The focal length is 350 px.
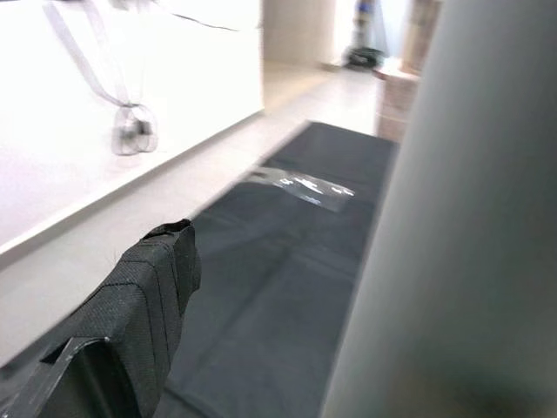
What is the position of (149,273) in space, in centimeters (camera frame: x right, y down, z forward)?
(-2.7, 1.5, 7.3)

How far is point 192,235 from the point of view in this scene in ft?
0.335

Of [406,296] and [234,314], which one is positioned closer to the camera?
[406,296]

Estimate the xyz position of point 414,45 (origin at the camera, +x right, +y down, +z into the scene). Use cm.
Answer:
(36.9, -42.7, 95.3)

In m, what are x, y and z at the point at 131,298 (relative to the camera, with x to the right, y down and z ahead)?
(-0.028, 0.018, 0.067)

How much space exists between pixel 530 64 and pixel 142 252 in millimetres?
78

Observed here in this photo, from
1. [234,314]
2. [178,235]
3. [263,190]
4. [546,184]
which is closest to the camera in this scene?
[546,184]

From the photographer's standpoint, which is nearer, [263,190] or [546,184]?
[546,184]

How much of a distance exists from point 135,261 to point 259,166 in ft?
1.747

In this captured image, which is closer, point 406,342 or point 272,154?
point 406,342

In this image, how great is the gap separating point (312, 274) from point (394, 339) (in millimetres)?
365

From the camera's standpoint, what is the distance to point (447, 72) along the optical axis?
44 mm

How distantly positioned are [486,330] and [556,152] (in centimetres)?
2.2

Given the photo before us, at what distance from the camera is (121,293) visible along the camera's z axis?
0.068 meters

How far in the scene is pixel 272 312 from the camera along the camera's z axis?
369mm

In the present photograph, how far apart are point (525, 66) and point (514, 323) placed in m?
0.029

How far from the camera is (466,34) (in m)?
0.042

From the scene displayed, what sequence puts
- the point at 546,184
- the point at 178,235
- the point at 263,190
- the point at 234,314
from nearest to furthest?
1. the point at 546,184
2. the point at 178,235
3. the point at 234,314
4. the point at 263,190

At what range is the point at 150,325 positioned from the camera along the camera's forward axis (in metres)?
0.071

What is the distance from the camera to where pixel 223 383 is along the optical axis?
308 millimetres

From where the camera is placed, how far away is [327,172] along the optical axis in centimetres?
60.6

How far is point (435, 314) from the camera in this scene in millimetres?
45

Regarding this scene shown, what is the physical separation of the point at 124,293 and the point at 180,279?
20 mm
